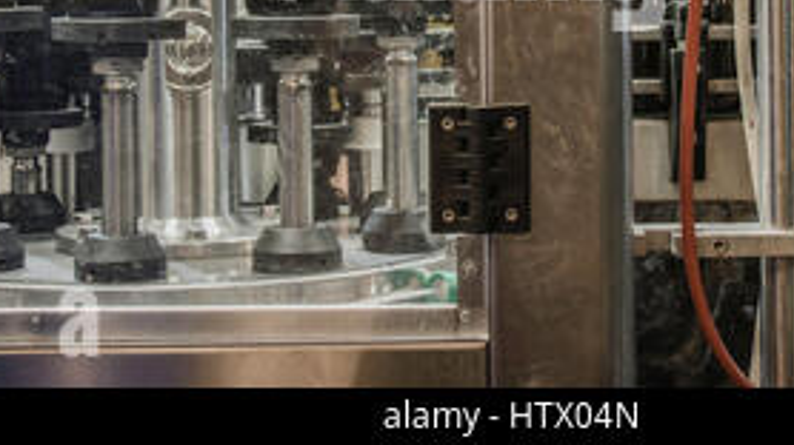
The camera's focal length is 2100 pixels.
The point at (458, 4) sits 2.38 meters from the camera.
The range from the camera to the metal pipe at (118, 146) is 2.49 meters.
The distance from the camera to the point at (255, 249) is 2.50 meters.
